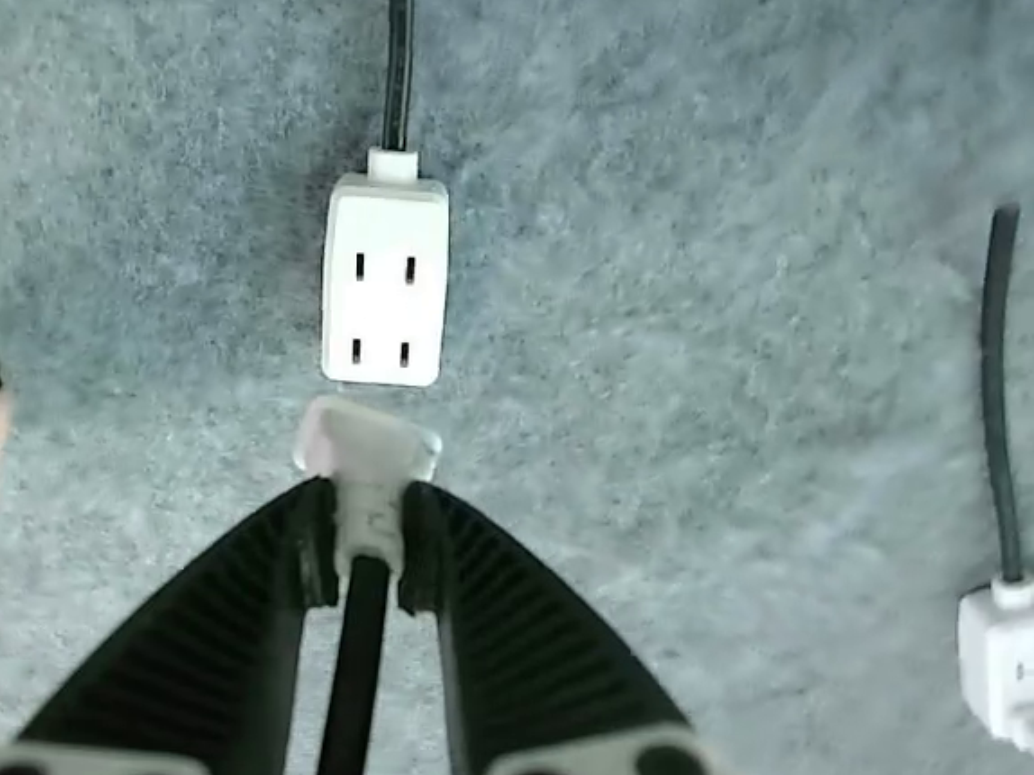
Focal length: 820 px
Width of the outlet block please. 0.030 meters
What is the maximum extent of the outlet block? 0.057 meters
Can you tell how far the outlet block is from the camera? 0.198 meters
